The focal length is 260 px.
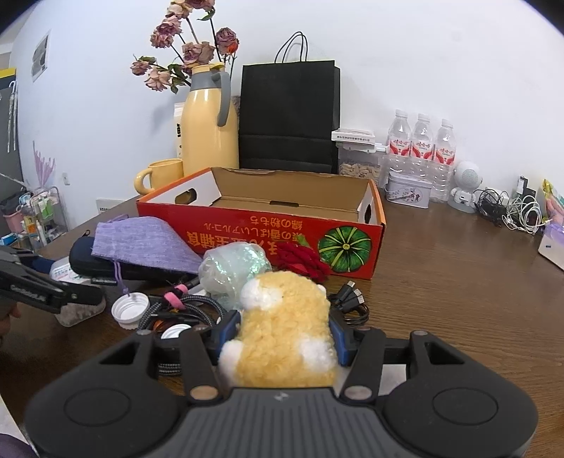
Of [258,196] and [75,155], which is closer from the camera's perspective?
[258,196]

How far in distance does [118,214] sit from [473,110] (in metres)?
0.922

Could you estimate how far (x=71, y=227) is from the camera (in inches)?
54.11

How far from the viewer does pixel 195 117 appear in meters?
0.502

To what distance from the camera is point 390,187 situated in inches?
21.87

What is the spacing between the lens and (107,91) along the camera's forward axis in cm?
81.2

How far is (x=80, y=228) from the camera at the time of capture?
1.412 ft

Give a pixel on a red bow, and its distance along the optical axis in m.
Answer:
(300,261), 0.262 m

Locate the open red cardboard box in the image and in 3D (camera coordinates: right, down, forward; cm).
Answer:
(261,229), at (-2.4, -2.8, 29.4)

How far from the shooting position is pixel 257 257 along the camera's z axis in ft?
0.782

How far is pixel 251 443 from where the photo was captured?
0.041m

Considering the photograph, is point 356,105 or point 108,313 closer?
point 108,313

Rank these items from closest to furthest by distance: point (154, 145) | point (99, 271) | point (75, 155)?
point (99, 271) → point (154, 145) → point (75, 155)

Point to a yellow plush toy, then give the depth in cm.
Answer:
[282,335], 10.1 cm

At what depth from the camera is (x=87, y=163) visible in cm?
105.2

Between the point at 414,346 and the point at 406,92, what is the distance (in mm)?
708

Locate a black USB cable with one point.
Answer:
(349, 299)

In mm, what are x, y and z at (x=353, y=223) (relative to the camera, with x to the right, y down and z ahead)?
(73, -32, 264)

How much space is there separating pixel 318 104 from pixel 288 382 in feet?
1.991

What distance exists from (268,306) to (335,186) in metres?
0.396

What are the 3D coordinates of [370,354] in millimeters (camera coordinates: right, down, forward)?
(28, 31, 75)
